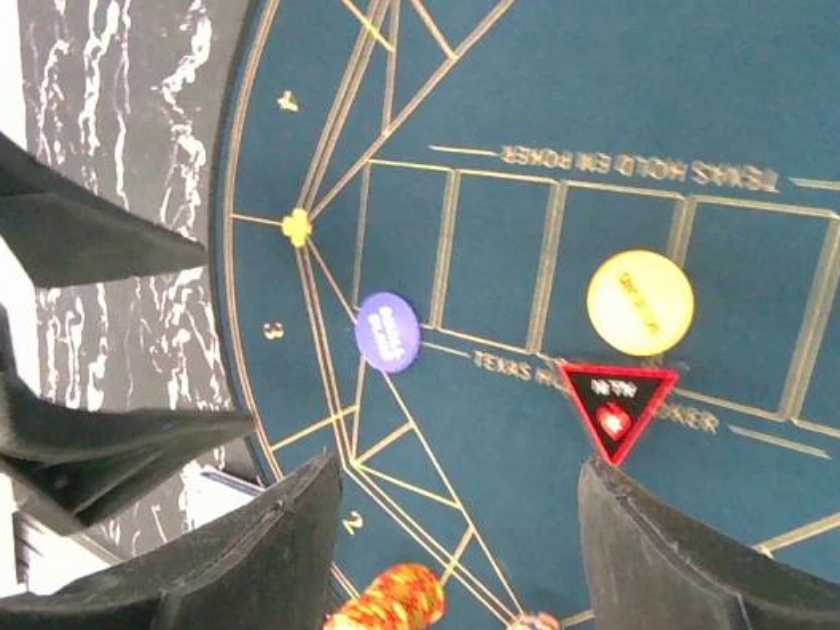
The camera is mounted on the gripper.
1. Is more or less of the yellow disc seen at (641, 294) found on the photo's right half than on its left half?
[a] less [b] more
b
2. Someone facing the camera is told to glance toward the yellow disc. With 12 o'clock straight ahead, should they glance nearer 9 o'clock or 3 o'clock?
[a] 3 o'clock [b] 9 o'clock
b
